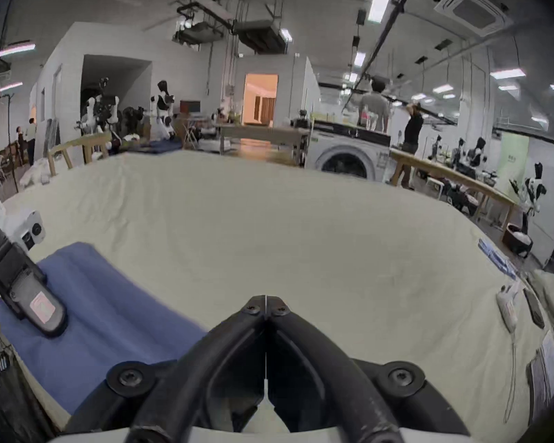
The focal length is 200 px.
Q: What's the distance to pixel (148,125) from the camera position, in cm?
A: 379.8 cm, roughly.
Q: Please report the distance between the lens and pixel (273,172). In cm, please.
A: About 80.9 cm.
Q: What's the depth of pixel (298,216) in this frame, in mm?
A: About 459 mm from the camera.
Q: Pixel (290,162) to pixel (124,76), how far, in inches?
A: It comes to 227.1 in.
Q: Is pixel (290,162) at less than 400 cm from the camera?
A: Yes.
